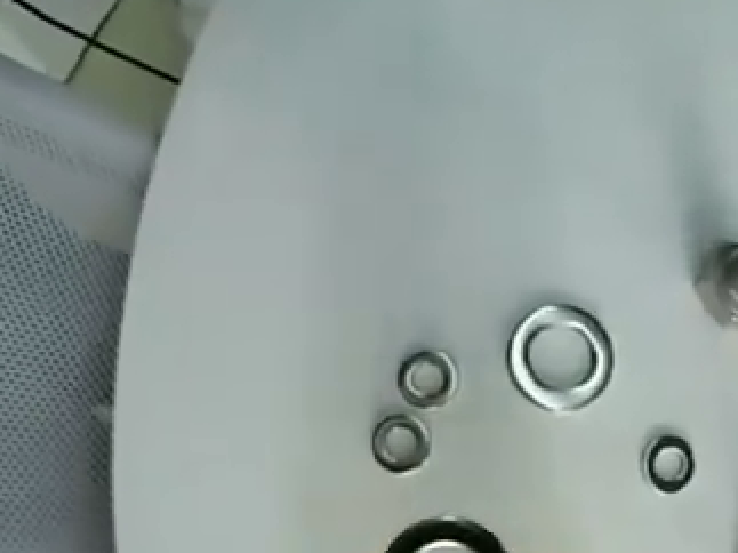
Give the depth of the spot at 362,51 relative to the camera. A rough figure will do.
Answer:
23cm
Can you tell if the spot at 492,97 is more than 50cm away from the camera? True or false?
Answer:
false
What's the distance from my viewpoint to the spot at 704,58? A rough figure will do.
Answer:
19cm
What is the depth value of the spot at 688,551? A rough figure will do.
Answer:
12cm
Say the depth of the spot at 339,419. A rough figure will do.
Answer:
16cm
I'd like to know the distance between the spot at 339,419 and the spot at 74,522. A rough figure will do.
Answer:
14cm
